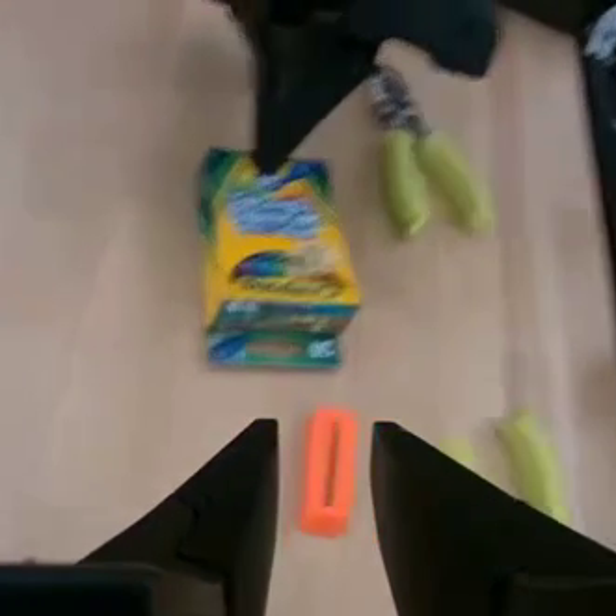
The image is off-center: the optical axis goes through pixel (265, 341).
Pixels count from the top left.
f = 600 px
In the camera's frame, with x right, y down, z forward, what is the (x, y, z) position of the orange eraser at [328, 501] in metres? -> (0.029, 0.074, 0.279)
